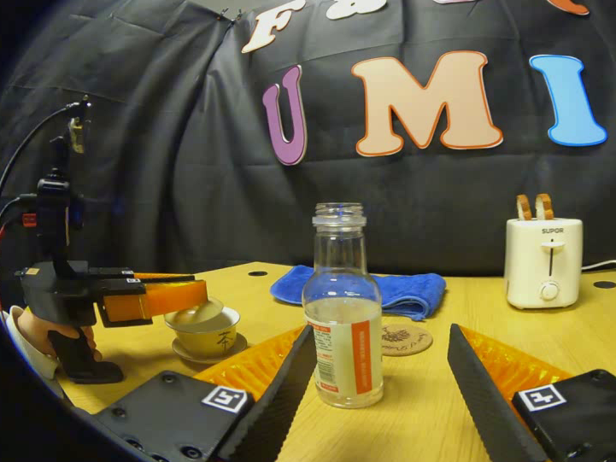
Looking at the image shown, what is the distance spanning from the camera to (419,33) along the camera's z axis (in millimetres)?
547

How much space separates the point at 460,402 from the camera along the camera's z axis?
0.17m

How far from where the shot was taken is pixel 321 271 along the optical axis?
193 millimetres

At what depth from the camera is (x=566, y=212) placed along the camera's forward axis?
0.40 metres

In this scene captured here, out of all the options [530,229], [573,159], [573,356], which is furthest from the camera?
[573,159]

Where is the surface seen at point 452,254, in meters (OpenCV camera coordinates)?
(0.344, 0.071, 0.589)

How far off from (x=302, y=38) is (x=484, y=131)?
79.6 centimetres

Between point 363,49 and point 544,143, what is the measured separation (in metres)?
0.62

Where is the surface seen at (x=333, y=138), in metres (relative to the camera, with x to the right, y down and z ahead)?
(0.063, -0.296, 0.733)

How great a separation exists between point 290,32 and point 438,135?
2.695 feet

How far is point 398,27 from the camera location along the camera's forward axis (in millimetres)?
582

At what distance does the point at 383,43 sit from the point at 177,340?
0.93 metres

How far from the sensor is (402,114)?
0.60m

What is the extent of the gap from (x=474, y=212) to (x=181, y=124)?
1128 millimetres

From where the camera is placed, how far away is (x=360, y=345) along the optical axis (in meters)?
0.18

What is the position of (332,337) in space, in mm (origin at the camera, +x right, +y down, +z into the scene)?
(13, 84, 176)

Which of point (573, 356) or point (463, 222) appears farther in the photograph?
point (463, 222)

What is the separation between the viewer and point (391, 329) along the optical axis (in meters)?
0.35

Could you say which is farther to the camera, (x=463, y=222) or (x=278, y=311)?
(x=463, y=222)

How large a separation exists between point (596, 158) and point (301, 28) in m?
1.13

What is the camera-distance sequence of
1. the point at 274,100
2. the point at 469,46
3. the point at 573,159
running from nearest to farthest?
the point at 573,159
the point at 469,46
the point at 274,100

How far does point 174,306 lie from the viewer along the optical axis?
265 mm

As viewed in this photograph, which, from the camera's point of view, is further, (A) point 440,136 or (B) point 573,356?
(A) point 440,136
